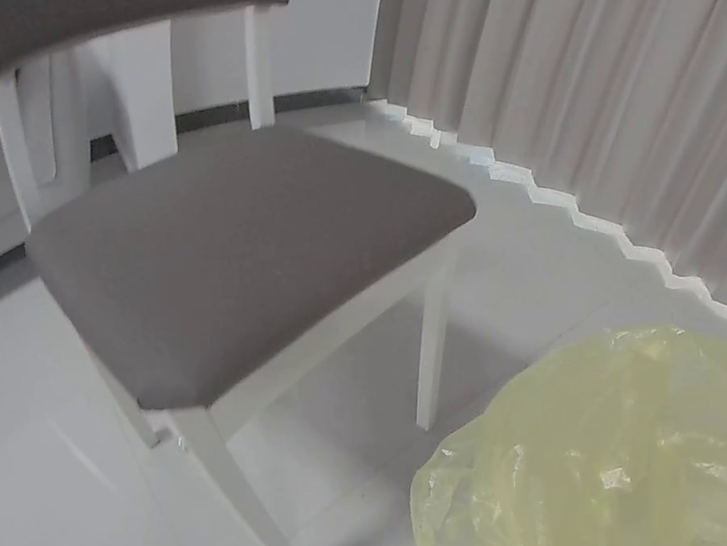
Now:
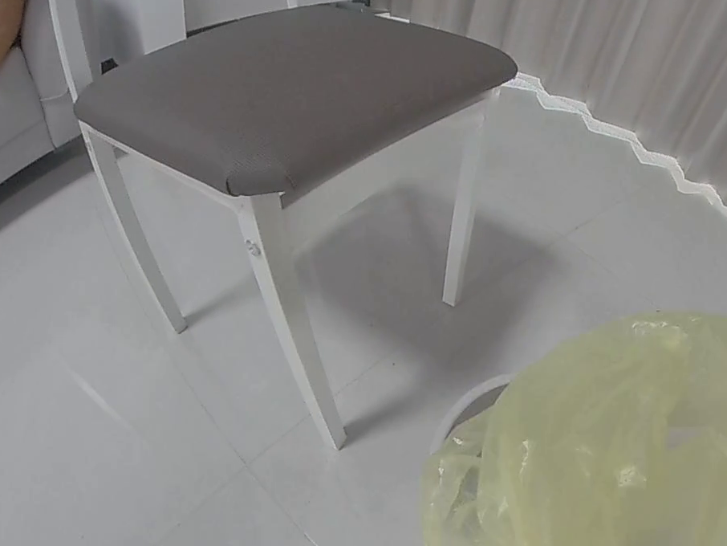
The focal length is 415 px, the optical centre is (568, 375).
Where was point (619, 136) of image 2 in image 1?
[605, 230]
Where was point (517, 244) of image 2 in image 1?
[496, 358]
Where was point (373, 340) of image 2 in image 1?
[343, 468]
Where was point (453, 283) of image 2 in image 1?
[427, 404]
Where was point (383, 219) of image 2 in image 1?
[361, 331]
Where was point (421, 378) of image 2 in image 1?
[390, 512]
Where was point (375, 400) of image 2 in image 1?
[342, 535]
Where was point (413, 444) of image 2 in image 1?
out of view
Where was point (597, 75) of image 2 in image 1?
[583, 170]
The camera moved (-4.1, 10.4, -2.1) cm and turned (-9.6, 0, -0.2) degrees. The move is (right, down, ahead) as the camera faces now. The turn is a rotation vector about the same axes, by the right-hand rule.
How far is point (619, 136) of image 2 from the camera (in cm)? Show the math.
Same point in image 1: (605, 230)
Lens distortion: too large to triangulate
Depth by eye ≈ 142.4 cm
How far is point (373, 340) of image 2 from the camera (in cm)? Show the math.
Same point in image 1: (343, 468)
Lens distortion: too large to triangulate
Depth by eye ≈ 66.1 cm
